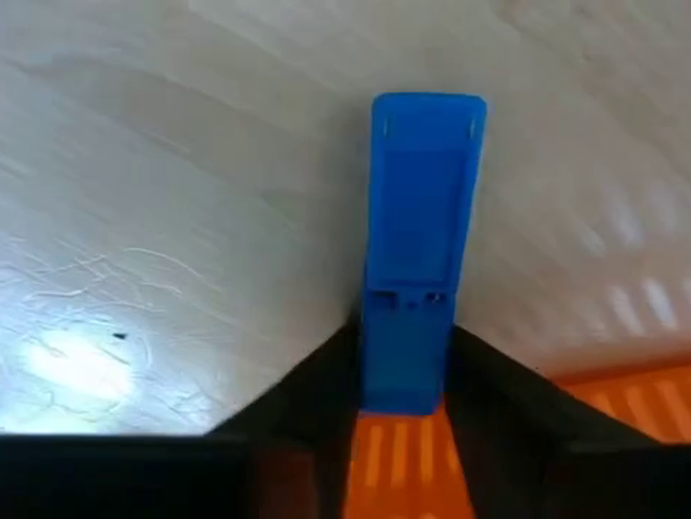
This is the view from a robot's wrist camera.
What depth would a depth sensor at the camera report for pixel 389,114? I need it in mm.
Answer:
I'd say 69mm.
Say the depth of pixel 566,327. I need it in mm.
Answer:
Its depth is about 103mm.
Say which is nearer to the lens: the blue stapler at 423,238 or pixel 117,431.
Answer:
Closer: the blue stapler at 423,238
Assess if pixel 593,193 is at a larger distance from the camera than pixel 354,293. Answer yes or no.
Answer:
No.
